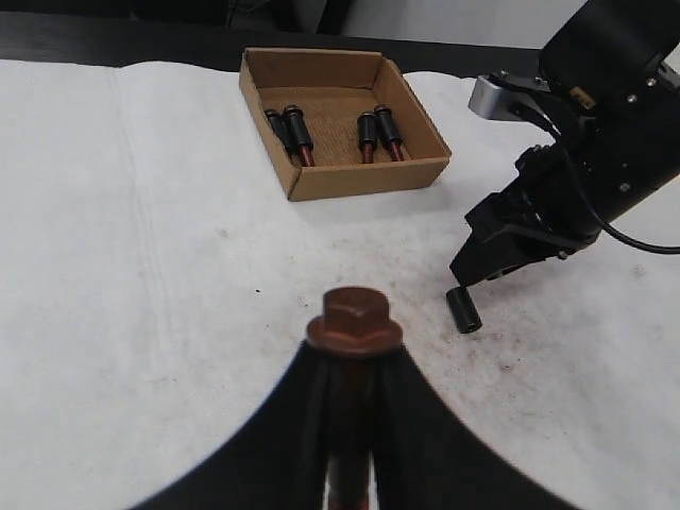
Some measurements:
7cm wide hole, the box at (355, 176) pass or not
No

Work out how far the box at (355, 176) is from the camera's viewpoint.
44.3cm

Give me the depth of the copper-coloured bolt at (354, 319).
10.3cm

